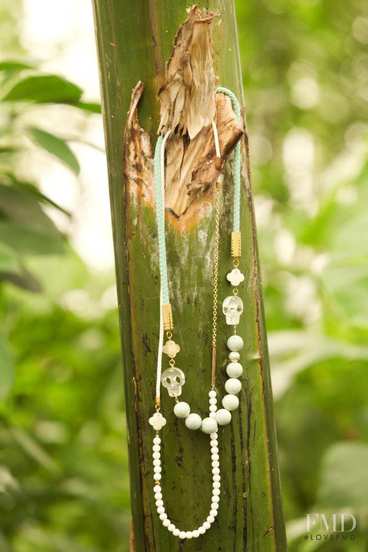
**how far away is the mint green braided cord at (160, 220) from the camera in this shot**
657 millimetres.

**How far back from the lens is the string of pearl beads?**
664 millimetres.

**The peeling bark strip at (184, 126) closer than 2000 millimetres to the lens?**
Yes.

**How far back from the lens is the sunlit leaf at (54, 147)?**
859 millimetres.

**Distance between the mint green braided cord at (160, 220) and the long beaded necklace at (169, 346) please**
111 millimetres.

